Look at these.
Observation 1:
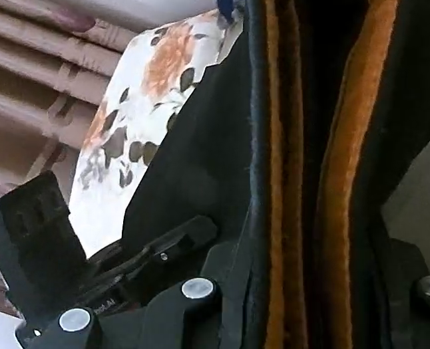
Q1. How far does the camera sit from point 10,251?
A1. Around 0.249 m.

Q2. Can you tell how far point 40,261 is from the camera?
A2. Around 0.269 m.

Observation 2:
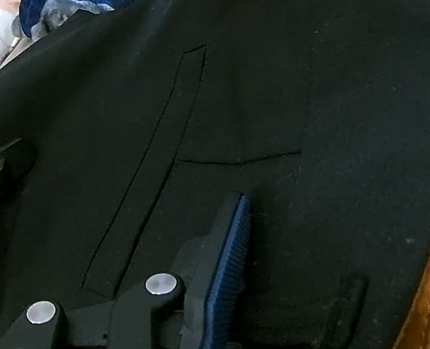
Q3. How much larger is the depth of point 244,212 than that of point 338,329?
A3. Around 0.035 m.

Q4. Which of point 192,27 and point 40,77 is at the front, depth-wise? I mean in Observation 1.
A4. Point 192,27.

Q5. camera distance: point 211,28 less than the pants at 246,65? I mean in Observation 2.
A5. No.

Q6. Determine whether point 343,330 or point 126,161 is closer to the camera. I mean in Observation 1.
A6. Point 343,330.

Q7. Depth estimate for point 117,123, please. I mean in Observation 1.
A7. Around 0.895 m.

